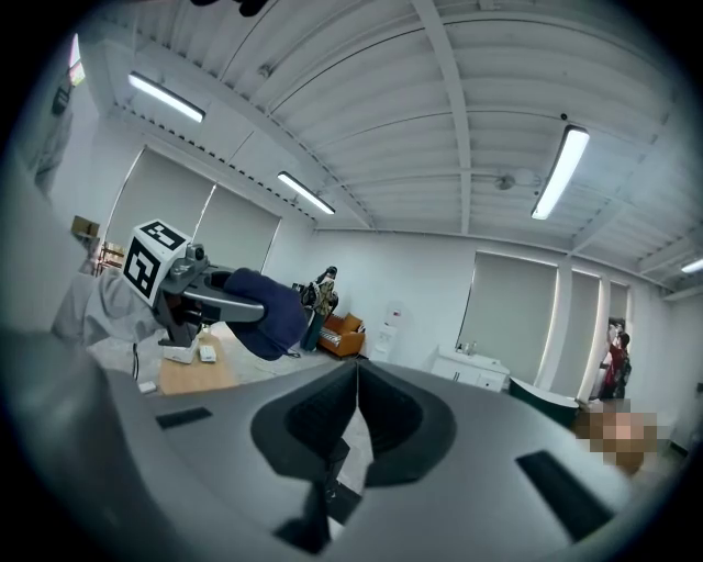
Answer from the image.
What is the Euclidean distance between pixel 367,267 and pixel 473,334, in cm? About 233.7 centimeters.
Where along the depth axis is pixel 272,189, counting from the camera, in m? 3.121 meters, roughly.
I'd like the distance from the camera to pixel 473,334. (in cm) 228.1 centimeters or so.
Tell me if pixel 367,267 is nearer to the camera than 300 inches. Yes
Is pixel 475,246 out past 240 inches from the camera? No
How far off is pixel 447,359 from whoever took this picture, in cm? It's roughly 195.1 centimeters from the lens.
